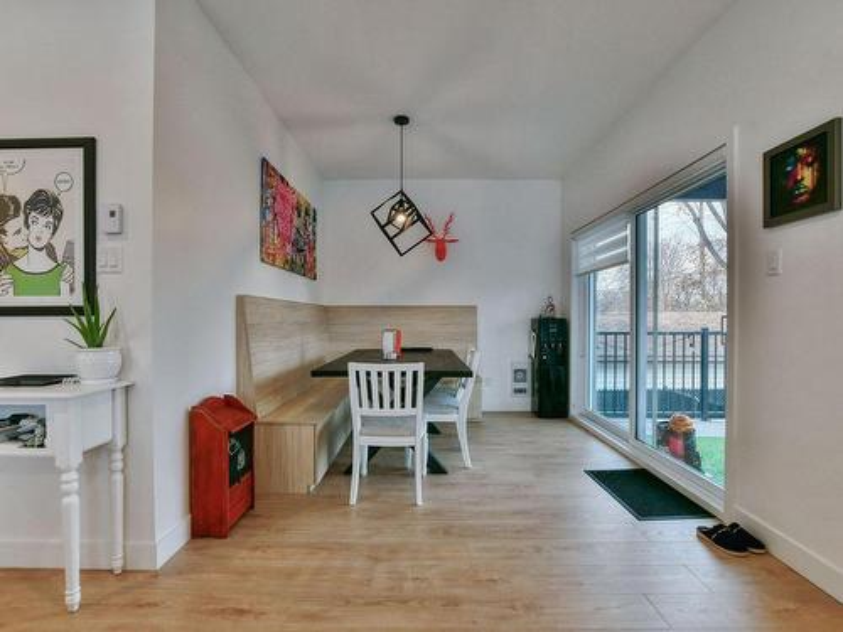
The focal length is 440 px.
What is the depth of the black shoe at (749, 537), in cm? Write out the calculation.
Opposite edges: (728, 524), (765, 552)
True size parallel to the image plane ≈ 22.7 cm
Apparent size = √((765 − 728)² + (552 − 524)²) = 46 px
Distance = focal length × true size ÷ apparent size = 440 × 22.7 ÷ 46 = 217.1 cm
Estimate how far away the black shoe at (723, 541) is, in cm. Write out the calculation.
Opposite edges: (700, 526), (748, 554)
True size parallel to the image plane ≈ 27.6 cm
Apparent size = √((748 − 700)² + (554 − 526)²) = 56 px
Distance = focal length × true size ÷ apparent size = 440 × 27.6 ÷ 56 = 216.9 cm
